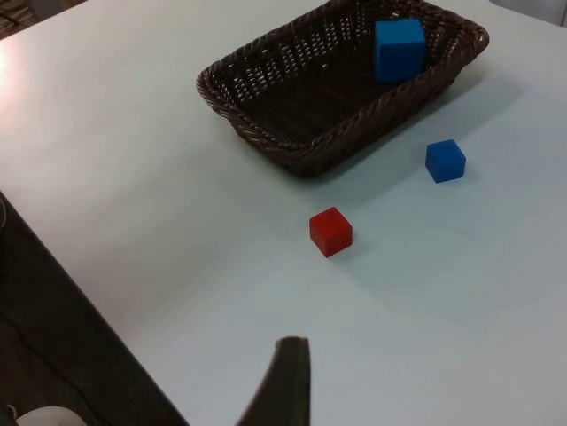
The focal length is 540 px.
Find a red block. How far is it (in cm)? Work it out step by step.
Location: (330, 228)
Edges: (321, 213), (340, 250)
Size in the image = sqrt((340 - 321)^2 + (250 - 213)^2) = 42 px
True size: about 3.8 cm
Depth = focal length * true size / size in the image = 540 * 3.8 / 42 = 48.9 cm
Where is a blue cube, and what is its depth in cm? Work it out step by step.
Location: (400, 44)
Edges: (375, 51), (425, 51)
Size in the image = 425 - 375 = 50 px
True size: about 5.6 cm
Depth = focal length * true size / size in the image = 540 * 5.6 / 50 = 60.5 cm
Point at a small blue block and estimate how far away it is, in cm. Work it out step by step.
Location: (446, 160)
Edges: (426, 165), (464, 156)
Size in the image = sqrt((464 - 426)^2 + (165 - 156)^2) = 39 px
True size: about 3.8 cm
Depth = focal length * true size / size in the image = 540 * 3.8 / 39 = 52.6 cm
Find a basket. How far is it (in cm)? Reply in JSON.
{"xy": [298, 90], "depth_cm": 65.8}
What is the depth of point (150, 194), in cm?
57.8
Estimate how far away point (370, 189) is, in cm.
55.0
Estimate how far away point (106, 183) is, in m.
0.597
